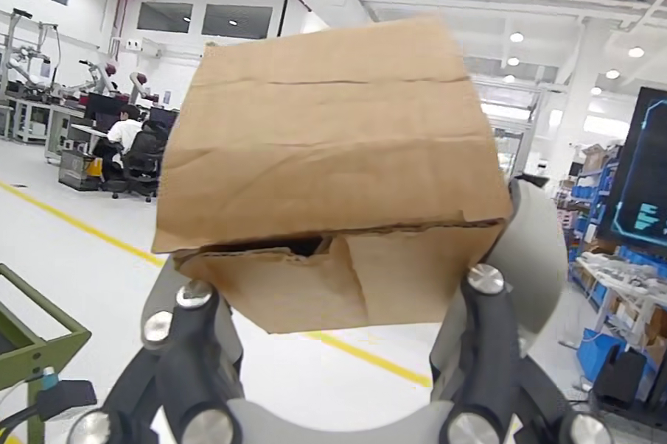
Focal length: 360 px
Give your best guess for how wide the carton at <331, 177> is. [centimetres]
8.1 cm

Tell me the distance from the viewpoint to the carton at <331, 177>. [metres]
0.082 m

